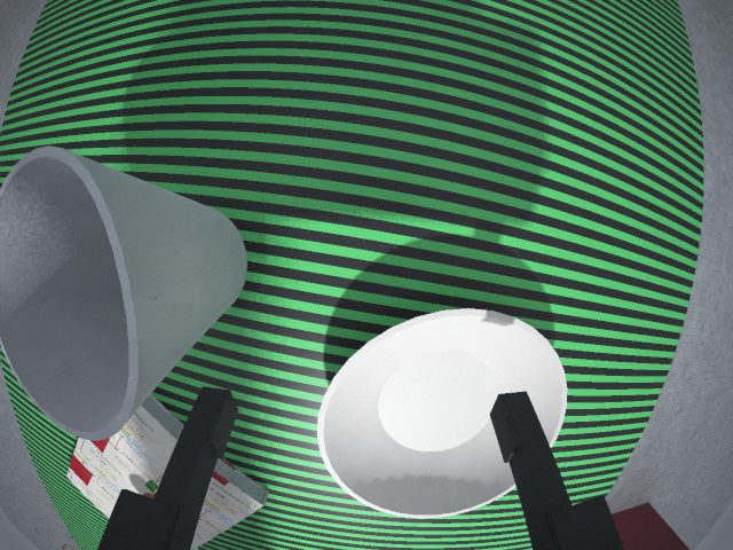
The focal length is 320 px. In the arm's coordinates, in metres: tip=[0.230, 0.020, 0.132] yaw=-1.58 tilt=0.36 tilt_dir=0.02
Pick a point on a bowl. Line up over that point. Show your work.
Bowl: pixel (435, 411)
Going straight down, the gripper lands at: (365, 363)
Offset right in the picture: about 0.040 m
Offset up in the picture: about -0.040 m
Picture right, in the arm's axes = (cos(yaw), sin(yaw)) = (cos(-1.58), sin(-1.58)) = (-0.009, -1.000)
Picture up, in the arm's axes = (-sin(yaw), cos(yaw)) = (1.000, -0.009)
Move = offset right * picture right + offset up * picture up = 0.040 * (-0.009, -1.000) + (-0.040) * (1.000, -0.009) = (-0.040, -0.040) m
Goal = tip + move = (0.230, 0.020) + (-0.040, -0.040) = (0.190, -0.020) m
Length of the move = sqrt((-0.040)^2 + (-0.040)^2) = 0.057 m
Lined up before the move (within 0.02 m)? 0.057 >= 0.02, so no
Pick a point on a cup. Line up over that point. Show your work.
Cup: pixel (84, 292)
Going straight down, the gripper lands at: (365, 363)
Offset right in the picture: about -0.129 m
Offset up in the picture: about 0.036 m
Picture right, in the arm's axes = (cos(yaw), sin(yaw)) = (cos(-1.58), sin(-1.58)) = (-0.009, -1.000)
Picture up, in the arm's axes = (-sin(yaw), cos(yaw)) = (1.000, -0.009)
Move = offset right * picture right + offset up * picture up = -0.129 * (-0.009, -1.000) + 0.036 * (1.000, -0.009) = (0.037, 0.129) m
Goal = tip + move = (0.230, 0.020) + (0.037, 0.129) = (0.267, 0.149) m
Length of the move = sqrt(0.037^2 + 0.129^2) = 0.134 m
Lined up before the move (within 0.02 m)? 0.134 >= 0.02, so no
